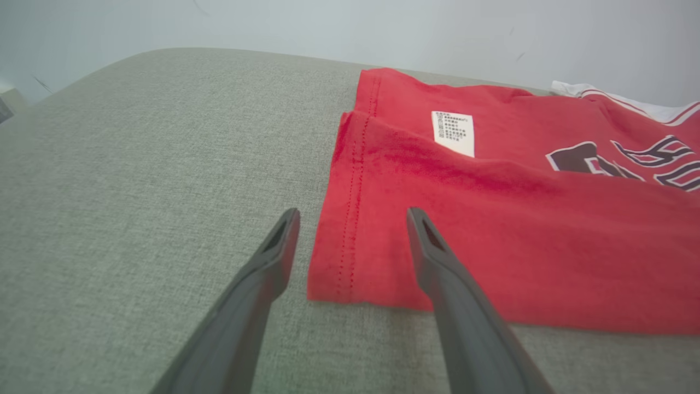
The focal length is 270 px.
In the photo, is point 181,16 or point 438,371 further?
point 181,16

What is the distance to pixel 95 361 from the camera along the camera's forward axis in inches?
3.80

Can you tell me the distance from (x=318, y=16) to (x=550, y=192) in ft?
1.559

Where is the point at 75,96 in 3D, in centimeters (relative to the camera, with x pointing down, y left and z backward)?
(-10.5, 25.9, -23.1)

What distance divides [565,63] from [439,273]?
591 mm

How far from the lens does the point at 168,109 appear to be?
0.685 feet

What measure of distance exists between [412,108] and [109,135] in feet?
0.740

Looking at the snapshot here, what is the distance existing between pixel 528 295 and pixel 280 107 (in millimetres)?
210

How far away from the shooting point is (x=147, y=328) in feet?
0.344

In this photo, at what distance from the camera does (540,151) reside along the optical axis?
19.6 cm

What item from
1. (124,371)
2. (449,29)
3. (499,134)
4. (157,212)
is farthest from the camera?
(449,29)

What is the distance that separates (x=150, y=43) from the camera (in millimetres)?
503

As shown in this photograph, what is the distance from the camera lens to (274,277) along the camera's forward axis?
8.2cm

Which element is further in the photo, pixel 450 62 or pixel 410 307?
pixel 450 62

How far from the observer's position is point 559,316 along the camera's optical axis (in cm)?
11.8

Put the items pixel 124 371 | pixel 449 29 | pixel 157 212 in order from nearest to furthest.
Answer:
pixel 124 371
pixel 157 212
pixel 449 29

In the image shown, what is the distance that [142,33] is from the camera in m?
0.492

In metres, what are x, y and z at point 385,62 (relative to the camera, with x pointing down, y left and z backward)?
(-0.275, -0.063, -0.493)

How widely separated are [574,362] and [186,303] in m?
0.167

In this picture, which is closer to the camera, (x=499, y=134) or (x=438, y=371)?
(x=438, y=371)

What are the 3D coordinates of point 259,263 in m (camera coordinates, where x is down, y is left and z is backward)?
(0.016, 0.028, -0.080)

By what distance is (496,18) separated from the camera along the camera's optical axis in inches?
16.84

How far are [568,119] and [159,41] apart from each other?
0.681 metres
